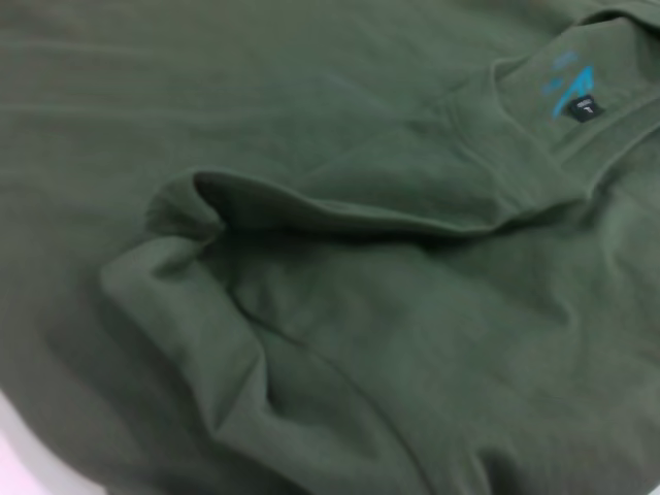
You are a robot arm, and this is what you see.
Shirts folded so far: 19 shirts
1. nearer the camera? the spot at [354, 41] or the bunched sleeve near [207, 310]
The bunched sleeve near [207, 310]
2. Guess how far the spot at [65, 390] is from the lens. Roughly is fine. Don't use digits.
Twenty-three centimetres
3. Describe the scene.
A dark green garment lies rumpled, filling nearly the whole view. Its neckline is at the upper right, with a small dark tag and a bright blue printed mark inside. A pale surface shows at the lower left corner.
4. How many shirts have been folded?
19 shirts
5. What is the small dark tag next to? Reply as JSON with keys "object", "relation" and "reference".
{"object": "small dark tag", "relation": "next to", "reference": "blue printed mark"}
